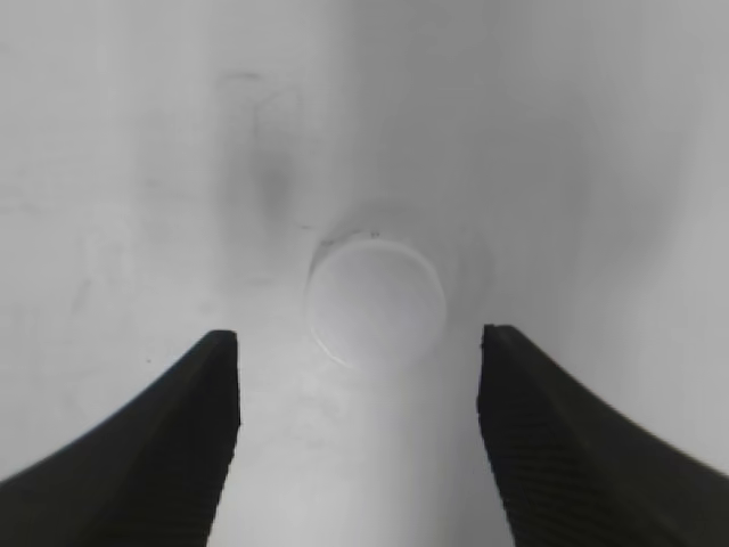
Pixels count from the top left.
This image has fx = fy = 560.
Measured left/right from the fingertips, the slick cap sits 0.2in right.
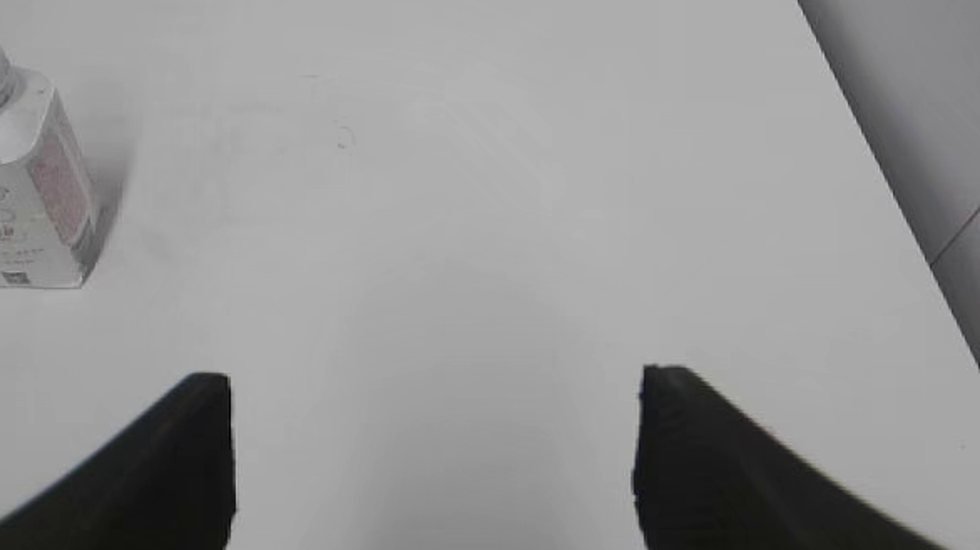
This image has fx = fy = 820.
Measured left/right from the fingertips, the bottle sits 6.8in left.
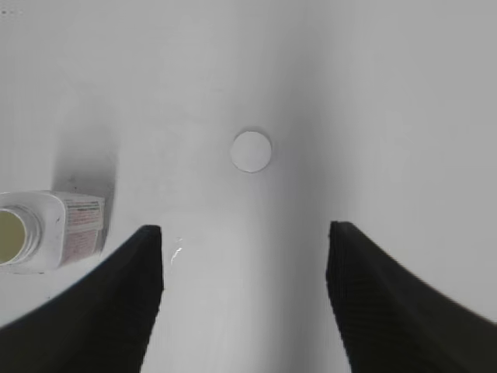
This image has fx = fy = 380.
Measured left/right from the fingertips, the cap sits 0.4in right.
